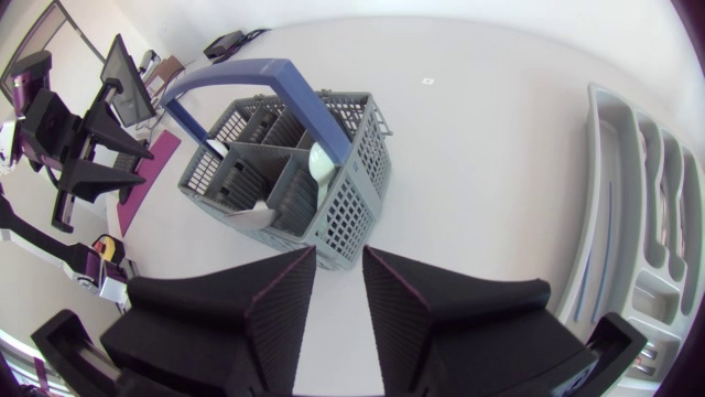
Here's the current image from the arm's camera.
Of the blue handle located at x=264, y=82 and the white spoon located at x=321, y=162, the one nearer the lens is the blue handle.
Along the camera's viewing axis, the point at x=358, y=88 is 424 mm out.
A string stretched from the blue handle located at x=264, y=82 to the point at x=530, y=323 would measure 155 mm.
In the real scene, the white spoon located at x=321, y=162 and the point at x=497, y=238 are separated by 197 mm, point to point.
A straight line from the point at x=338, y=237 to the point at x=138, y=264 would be 544 mm long.
